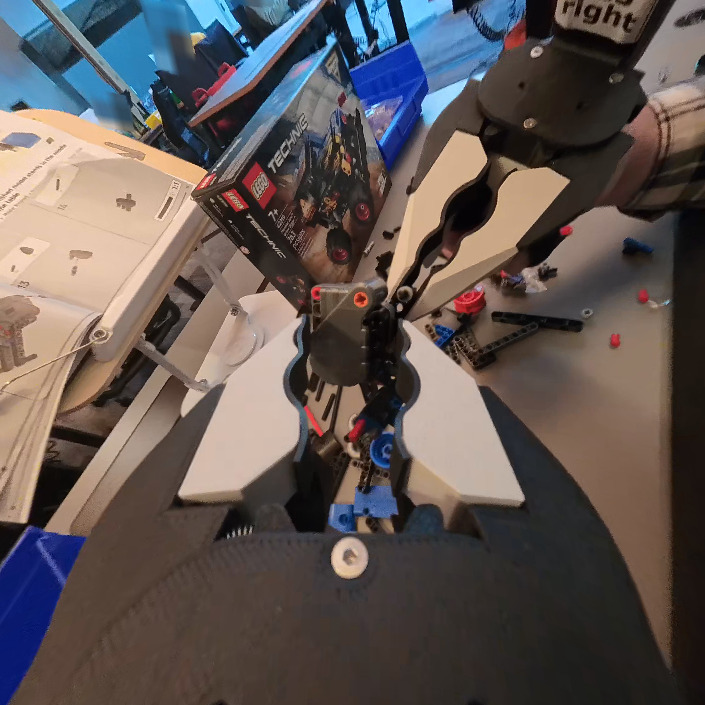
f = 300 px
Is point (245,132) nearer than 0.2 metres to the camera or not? No.
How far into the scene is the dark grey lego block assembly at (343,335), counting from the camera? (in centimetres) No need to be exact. 13 centimetres.
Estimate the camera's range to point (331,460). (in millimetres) 286 millimetres.
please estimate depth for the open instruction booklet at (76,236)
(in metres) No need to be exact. 0.29 metres.
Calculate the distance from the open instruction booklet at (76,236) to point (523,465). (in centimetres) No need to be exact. 41 centimetres.
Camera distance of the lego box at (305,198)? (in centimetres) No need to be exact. 33 centimetres.
